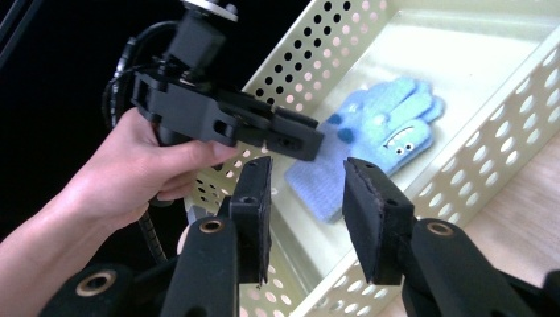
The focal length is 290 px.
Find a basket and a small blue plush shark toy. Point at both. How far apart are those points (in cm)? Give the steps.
Basket: pixel (477, 46), depth ~ 22.1 cm
Small blue plush shark toy: pixel (375, 130), depth ~ 22.5 cm
Gap in the image plane ~ 10.1 cm
Depth gap = 22.5 - 22.1 = 0.4 cm
Straight-line distance = sqrt(gap in the image plane**2 + depth gap**2) = sqrt(10.1**2 + 0.4**2) = 10.1 cm
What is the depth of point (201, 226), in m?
0.070
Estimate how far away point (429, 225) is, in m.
0.069
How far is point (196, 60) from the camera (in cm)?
20.0
